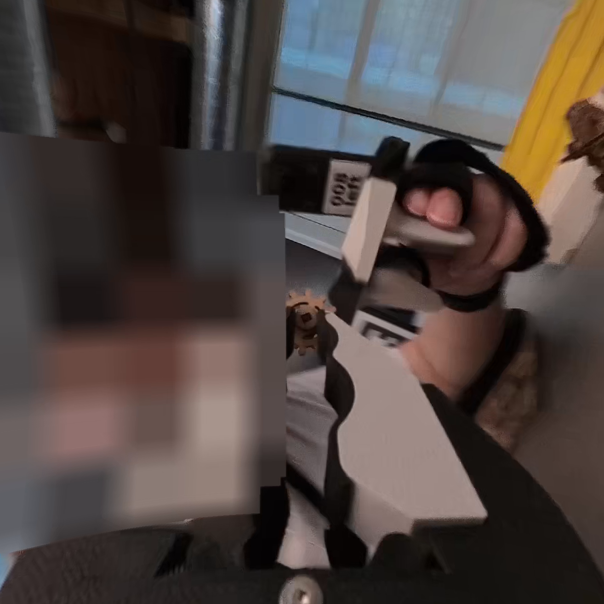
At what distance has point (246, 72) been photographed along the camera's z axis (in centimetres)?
299.2

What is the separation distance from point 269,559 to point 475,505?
0.328m

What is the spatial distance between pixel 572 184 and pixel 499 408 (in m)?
0.224

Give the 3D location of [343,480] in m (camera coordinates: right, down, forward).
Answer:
(0.008, 0.035, 0.067)

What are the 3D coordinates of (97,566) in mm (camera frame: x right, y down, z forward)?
(-32, 42, 54)

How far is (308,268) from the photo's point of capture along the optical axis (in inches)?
72.71

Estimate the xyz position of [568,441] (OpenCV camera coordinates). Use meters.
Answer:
(0.146, 0.078, 0.191)

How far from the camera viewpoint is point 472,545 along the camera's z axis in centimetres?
5.5

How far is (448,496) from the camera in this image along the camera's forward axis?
6.3 centimetres

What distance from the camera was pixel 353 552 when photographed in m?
0.331

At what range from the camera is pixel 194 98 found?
9.075ft

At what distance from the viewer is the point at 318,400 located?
0.501 meters

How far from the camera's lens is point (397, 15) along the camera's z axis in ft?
9.000

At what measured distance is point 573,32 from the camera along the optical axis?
0.460 m
